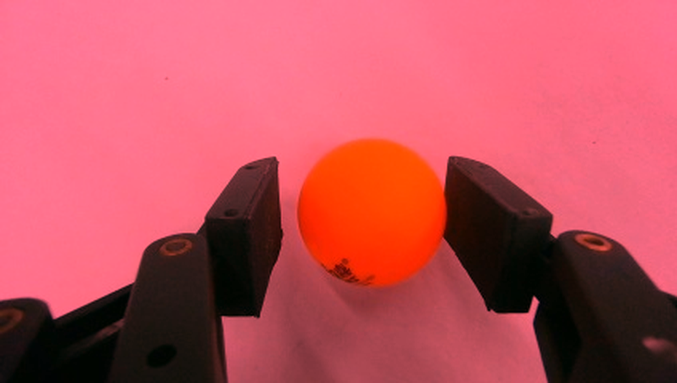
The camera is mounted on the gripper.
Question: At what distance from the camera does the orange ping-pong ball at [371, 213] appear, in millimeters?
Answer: About 78 mm

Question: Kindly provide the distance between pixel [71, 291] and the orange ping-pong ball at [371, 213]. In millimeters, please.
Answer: About 112 mm

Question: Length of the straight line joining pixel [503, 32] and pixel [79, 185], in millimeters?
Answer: About 156 mm

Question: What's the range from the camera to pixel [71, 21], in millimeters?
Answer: About 123 mm

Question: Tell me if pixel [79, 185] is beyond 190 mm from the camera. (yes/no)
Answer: No

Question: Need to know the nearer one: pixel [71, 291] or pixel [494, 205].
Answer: Pixel [494, 205]

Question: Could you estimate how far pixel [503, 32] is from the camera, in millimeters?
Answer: About 118 mm

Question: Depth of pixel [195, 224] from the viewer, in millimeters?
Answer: About 119 mm

